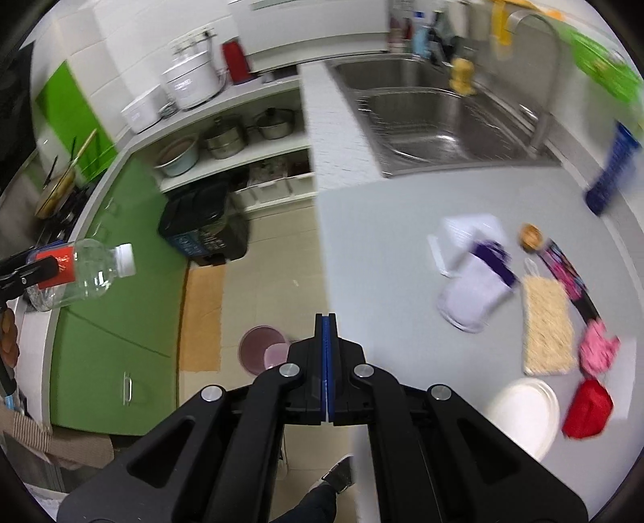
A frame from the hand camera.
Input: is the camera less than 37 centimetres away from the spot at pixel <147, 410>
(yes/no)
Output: No.
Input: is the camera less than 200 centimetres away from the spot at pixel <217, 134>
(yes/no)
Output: Yes.
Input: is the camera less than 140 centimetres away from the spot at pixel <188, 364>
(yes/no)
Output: Yes.
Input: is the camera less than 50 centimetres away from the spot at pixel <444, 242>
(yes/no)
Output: Yes.
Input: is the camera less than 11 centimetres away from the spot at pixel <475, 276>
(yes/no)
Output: No.
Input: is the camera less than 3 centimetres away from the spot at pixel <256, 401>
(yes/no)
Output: No.
